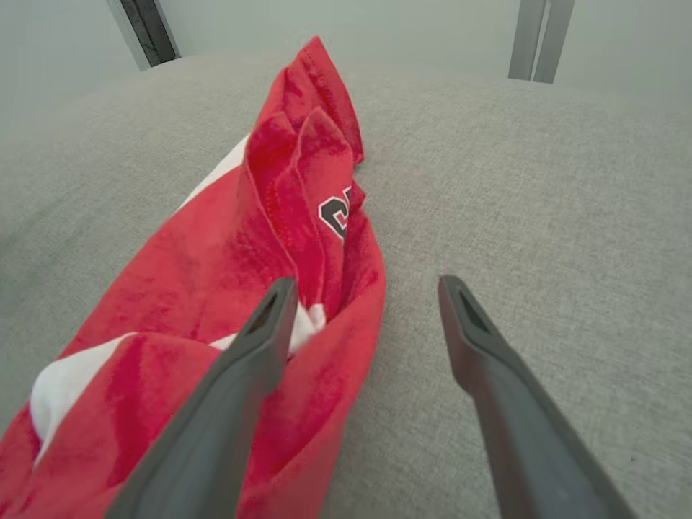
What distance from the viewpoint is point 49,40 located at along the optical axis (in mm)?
701

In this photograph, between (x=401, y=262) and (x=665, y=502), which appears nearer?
(x=665, y=502)

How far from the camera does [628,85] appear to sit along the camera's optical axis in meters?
0.520

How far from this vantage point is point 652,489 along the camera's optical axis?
0.112m

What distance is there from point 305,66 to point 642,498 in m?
0.249

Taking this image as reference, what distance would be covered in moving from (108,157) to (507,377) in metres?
0.366

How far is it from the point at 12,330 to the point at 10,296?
0.103 ft

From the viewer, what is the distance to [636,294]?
0.514 feet

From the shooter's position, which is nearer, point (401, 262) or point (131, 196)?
point (401, 262)

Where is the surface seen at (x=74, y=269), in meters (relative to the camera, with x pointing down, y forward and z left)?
(0.007, 0.231, 0.176)

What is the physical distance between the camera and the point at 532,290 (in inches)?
6.50

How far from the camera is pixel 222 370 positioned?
74 millimetres

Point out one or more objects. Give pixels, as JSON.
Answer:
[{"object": "garment", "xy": [218, 287]}]

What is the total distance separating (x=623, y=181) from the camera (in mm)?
208

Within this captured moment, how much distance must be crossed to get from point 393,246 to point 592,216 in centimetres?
11.0

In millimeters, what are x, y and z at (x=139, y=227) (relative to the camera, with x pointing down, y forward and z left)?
(-22, 243, 139)

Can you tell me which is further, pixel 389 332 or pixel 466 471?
pixel 389 332

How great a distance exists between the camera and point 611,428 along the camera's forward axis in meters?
0.126
